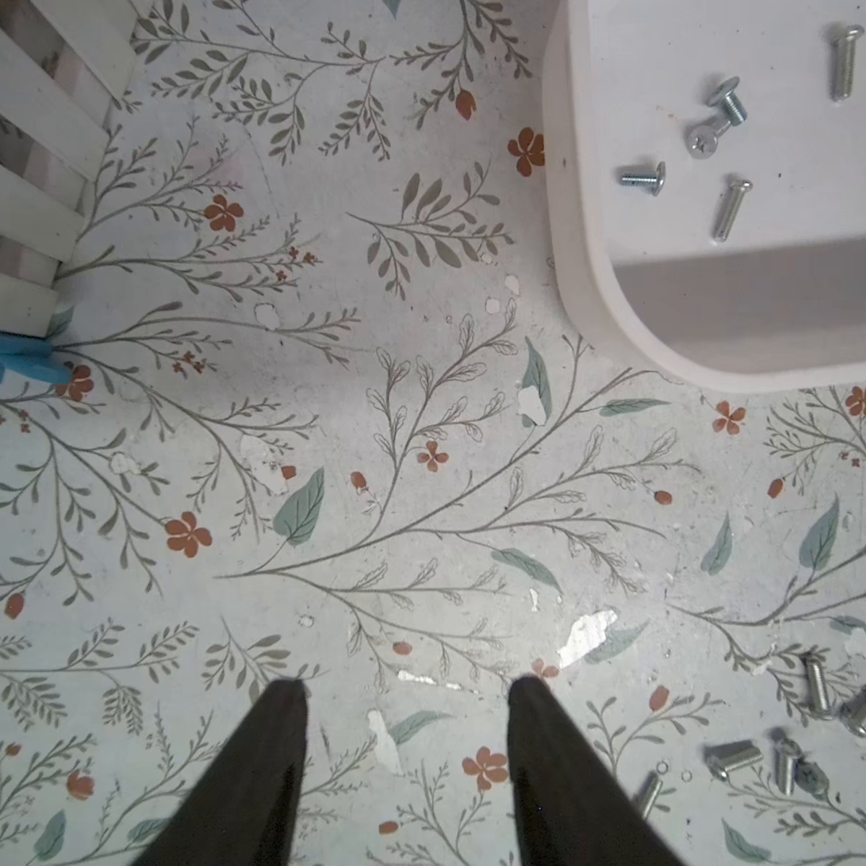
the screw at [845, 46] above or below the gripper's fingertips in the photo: above
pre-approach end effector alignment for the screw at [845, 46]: right 16.7 centimeters, then up 12.8 centimeters
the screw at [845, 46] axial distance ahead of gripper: 17.0 centimeters
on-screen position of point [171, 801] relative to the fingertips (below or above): below
